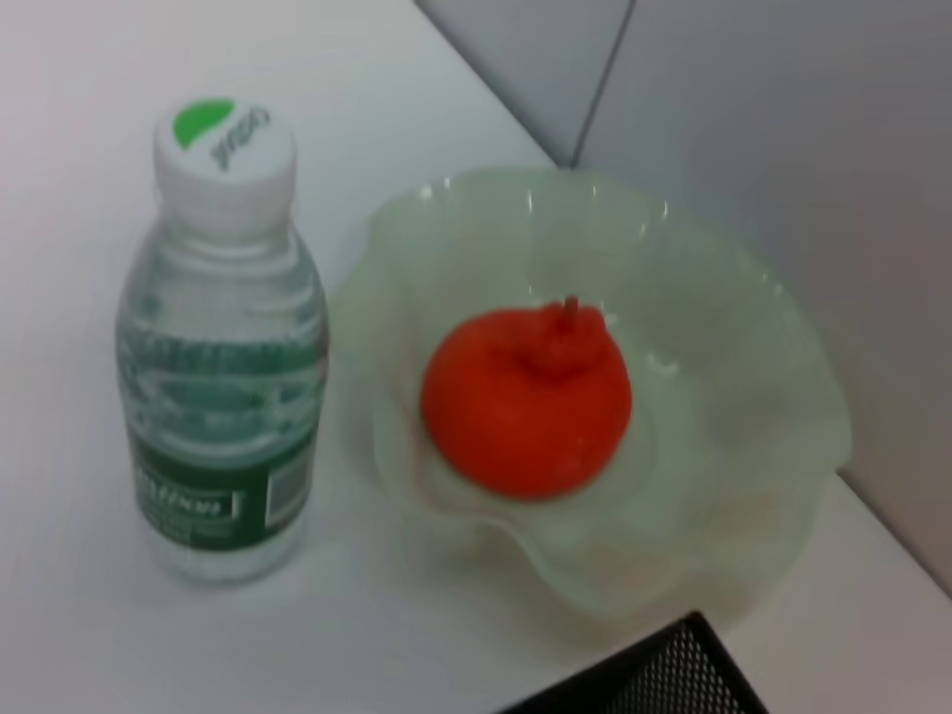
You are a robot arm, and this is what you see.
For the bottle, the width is 5.7 centimeters.
